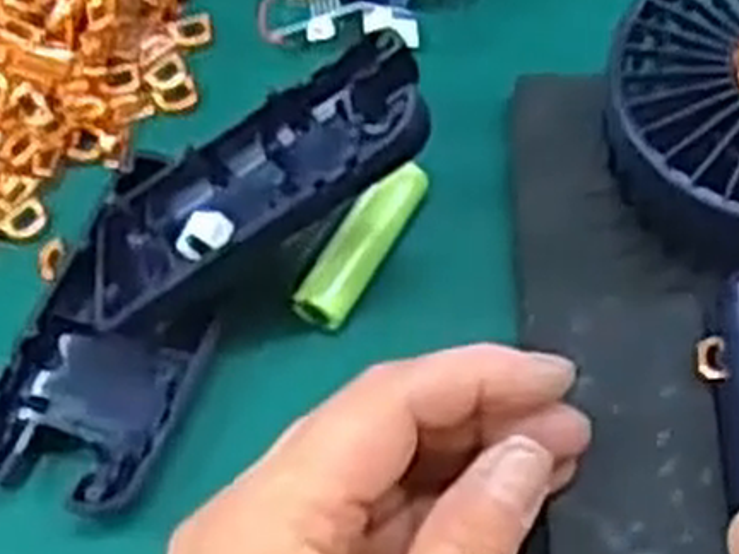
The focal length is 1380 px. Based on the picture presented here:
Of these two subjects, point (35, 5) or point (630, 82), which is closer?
point (630, 82)

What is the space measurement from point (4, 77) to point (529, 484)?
0.196 m

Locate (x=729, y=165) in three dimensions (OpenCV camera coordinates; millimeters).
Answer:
(87, -27, 326)

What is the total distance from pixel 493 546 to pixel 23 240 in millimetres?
168

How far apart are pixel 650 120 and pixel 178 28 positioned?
5.86 inches

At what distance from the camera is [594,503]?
31.0cm

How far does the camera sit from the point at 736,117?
1.087 ft

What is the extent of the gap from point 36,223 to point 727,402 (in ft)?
0.621

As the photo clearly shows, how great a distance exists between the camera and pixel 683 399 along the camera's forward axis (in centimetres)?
32.2

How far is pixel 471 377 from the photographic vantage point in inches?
11.19

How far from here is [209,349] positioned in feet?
1.160

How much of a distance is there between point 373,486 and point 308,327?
0.311 feet

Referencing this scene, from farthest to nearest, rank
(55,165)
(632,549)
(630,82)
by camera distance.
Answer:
(55,165) > (630,82) > (632,549)

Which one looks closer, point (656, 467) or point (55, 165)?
point (656, 467)

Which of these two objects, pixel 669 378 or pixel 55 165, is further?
pixel 55 165

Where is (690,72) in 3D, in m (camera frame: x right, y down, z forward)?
(0.080, -0.051, 0.339)

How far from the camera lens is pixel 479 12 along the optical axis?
41.9 cm

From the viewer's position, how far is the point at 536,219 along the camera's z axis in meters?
0.375

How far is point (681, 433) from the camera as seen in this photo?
31.8cm

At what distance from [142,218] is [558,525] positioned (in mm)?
137

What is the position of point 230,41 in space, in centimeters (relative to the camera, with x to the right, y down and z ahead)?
(-3.9, -6.8, 41.4)

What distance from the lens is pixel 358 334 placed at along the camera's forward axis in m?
0.369

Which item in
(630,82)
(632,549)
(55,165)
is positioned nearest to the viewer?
(632,549)
